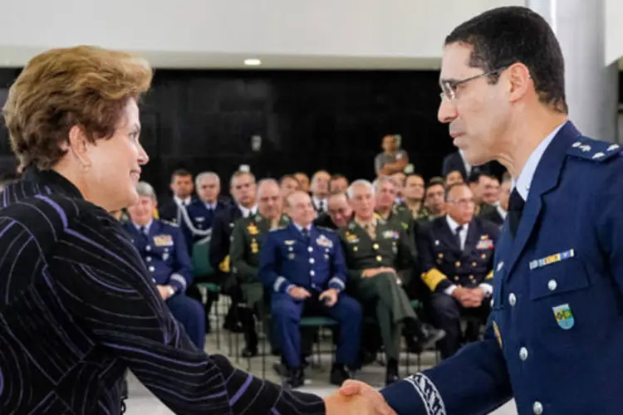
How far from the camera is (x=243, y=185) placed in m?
7.16

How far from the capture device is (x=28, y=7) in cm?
757

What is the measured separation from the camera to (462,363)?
6.04 ft

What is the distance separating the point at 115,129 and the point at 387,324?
161 inches

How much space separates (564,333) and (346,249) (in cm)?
434

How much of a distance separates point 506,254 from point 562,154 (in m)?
0.22

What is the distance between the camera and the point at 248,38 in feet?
26.7

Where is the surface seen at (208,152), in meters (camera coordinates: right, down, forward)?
(-1.39, -0.74, 10.94)

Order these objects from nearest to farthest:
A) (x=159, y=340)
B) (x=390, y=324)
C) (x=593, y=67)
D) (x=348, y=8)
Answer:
1. (x=159, y=340)
2. (x=593, y=67)
3. (x=390, y=324)
4. (x=348, y=8)

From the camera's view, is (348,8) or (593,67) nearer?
(593,67)

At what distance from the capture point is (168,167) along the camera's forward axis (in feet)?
35.6

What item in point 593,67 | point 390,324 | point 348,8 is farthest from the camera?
point 348,8

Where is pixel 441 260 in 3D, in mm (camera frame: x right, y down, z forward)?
(902, 366, 5660)

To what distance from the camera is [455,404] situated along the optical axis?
182cm

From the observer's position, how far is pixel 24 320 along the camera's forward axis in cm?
129

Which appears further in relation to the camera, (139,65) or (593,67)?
(593,67)

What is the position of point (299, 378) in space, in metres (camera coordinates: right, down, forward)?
(-0.08, 1.11, 5.27)

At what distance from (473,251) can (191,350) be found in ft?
14.3

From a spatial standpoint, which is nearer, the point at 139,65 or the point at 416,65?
the point at 139,65

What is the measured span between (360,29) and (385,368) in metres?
3.94

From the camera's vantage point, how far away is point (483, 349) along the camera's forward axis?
5.98 feet

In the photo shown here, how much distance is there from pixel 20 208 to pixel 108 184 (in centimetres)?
19

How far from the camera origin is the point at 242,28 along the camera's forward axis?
8086 mm
